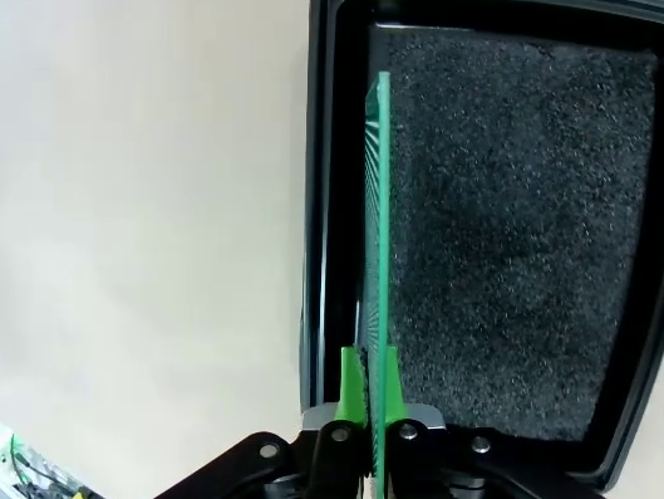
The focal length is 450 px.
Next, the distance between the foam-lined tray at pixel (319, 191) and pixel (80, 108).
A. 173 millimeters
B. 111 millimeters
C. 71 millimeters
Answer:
A
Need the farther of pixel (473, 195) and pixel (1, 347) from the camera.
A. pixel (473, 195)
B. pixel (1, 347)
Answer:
B
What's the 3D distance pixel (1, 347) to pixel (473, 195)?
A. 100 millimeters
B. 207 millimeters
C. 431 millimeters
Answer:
C
